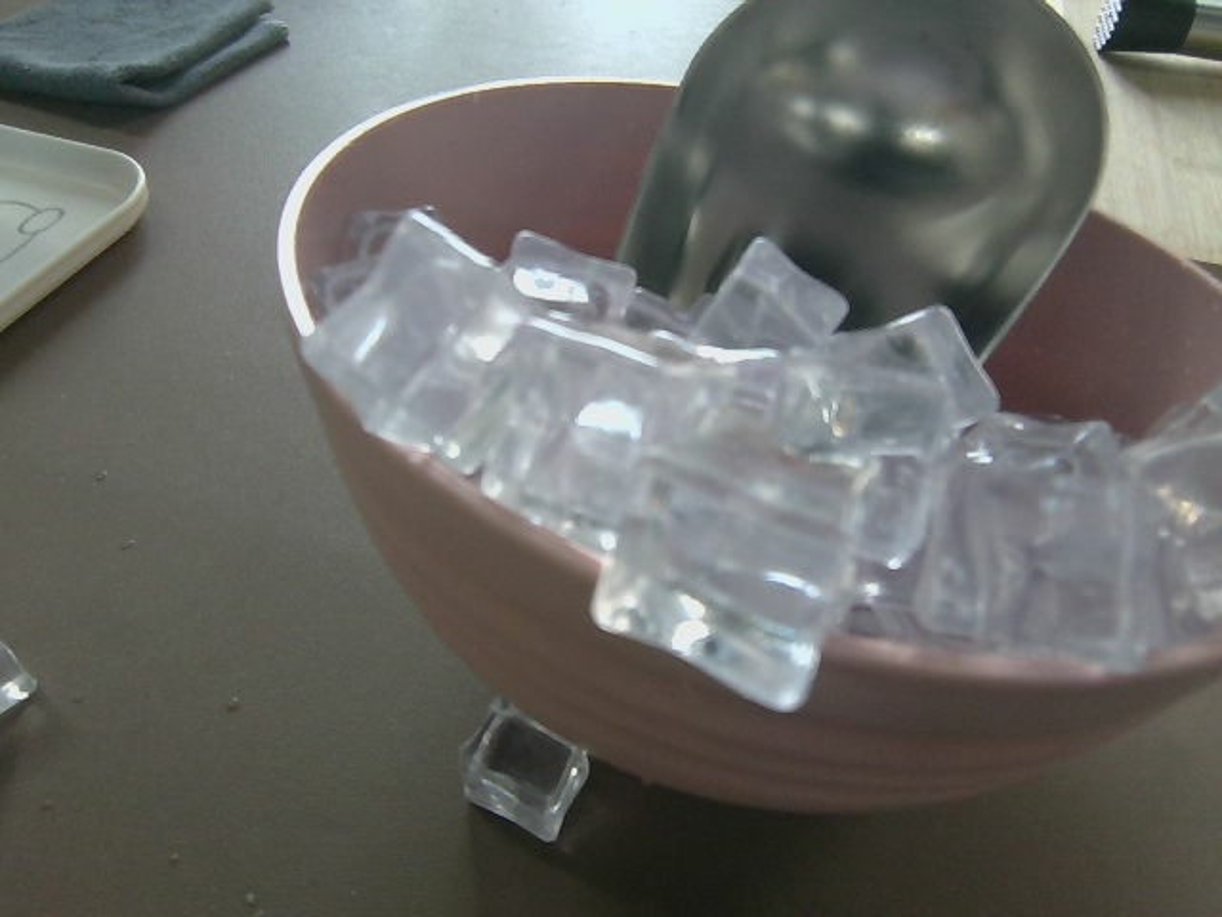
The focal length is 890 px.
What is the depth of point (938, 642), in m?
0.129
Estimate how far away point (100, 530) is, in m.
0.253
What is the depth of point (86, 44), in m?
0.428
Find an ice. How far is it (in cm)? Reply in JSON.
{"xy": [524, 774], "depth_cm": 20.8}
